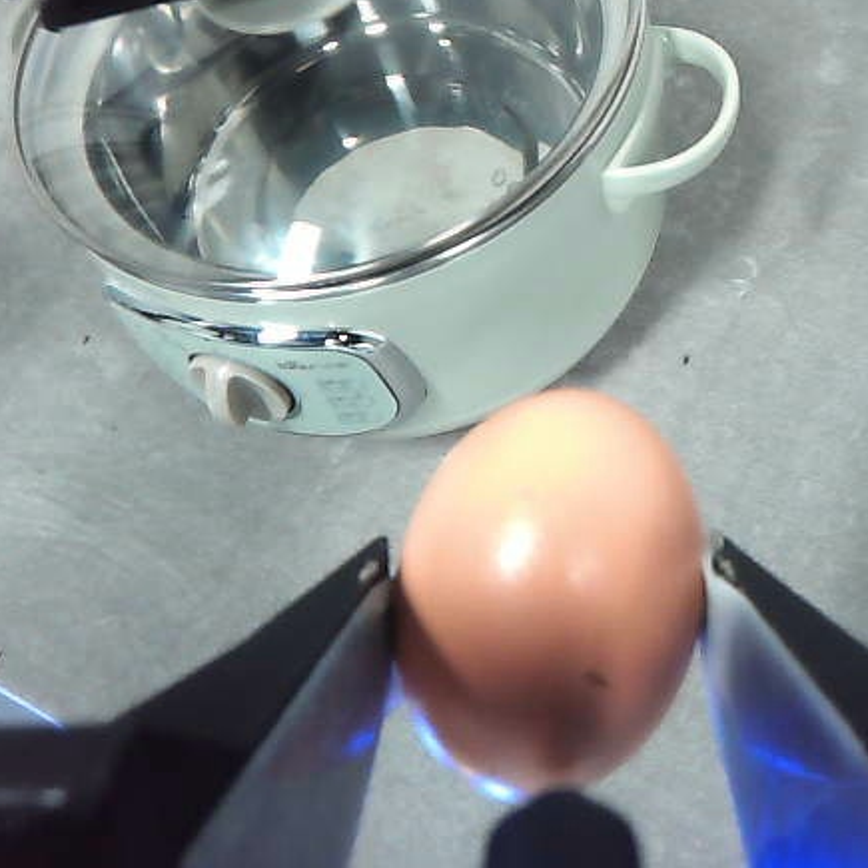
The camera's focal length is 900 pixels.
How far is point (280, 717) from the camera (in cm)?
8.4
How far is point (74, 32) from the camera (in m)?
0.377
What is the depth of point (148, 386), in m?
0.442
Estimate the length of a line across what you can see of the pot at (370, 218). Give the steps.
Actual span ≈ 23.3 cm
Edges: (101, 270), (733, 69)
Span in the image = √((733 - 101)² + (270 - 69)²) = 663 px
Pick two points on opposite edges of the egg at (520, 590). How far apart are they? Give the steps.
Actual span ≈ 4.0 cm
Edges: (398, 590), (703, 590)
Span in the image = 703 - 398 = 305 px
